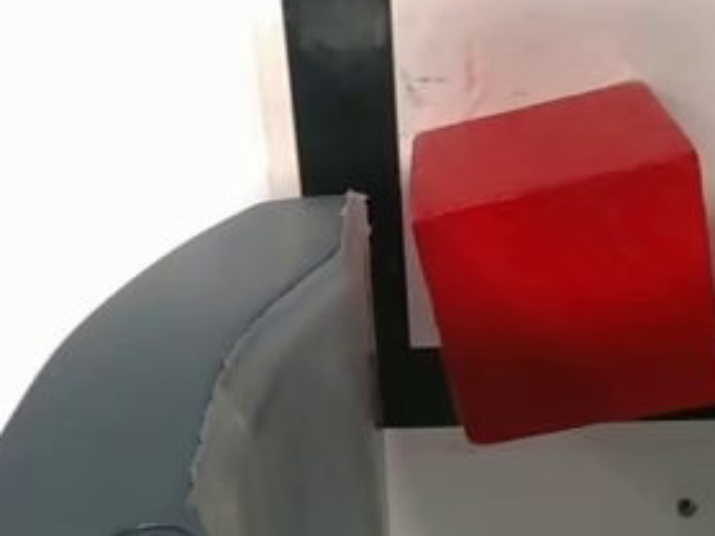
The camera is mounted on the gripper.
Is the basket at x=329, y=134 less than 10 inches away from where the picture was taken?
Not found.
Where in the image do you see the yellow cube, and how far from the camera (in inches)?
Not found.
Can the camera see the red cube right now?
Yep.
